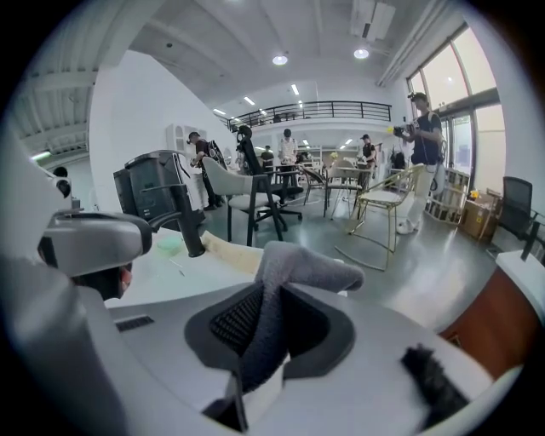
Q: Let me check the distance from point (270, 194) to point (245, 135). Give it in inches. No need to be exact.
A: The distance is about 28 in.
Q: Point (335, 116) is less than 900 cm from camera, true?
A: yes
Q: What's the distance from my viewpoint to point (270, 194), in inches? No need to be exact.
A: Roughly 35 in.
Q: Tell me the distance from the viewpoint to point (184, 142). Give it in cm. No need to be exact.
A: Its depth is about 209 cm.
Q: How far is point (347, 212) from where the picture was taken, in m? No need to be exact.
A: Looks like 1.82 m.
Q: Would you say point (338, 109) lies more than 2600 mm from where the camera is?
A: yes
